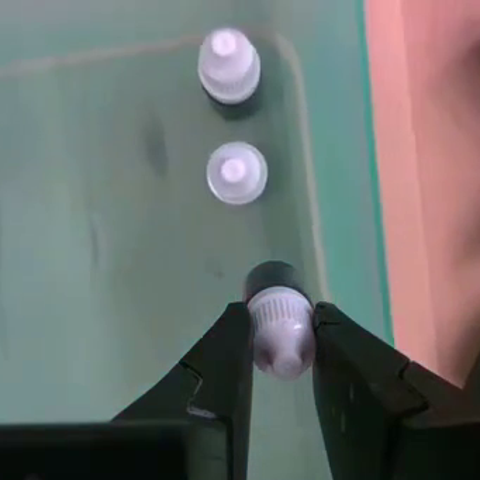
<question>For the translucent green tray seen at x=68, y=255 to come early in a sideways sweep across the picture, which side should the sweep start on, right or left?</question>
<answer>left</answer>
<question>Does the left side of the frame lie nearer to the translucent green tray seen at x=68, y=255 than the right side does?</question>
<answer>yes</answer>
